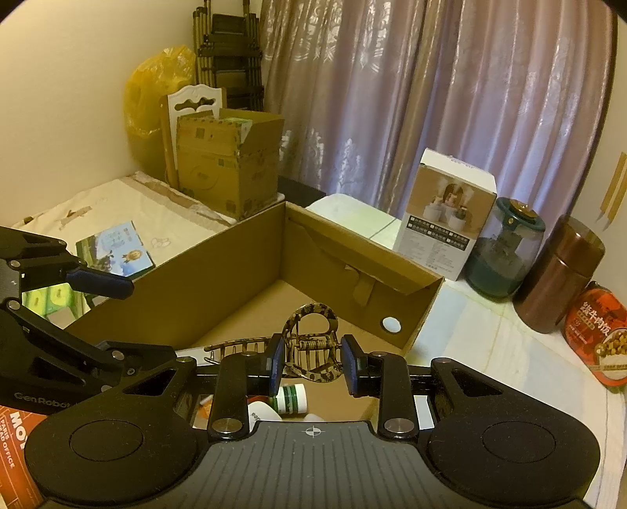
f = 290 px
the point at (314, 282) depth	15 inches
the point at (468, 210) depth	16 inches
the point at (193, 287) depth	11 inches
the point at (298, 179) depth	70 inches
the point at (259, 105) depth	64 inches
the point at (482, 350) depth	14 inches
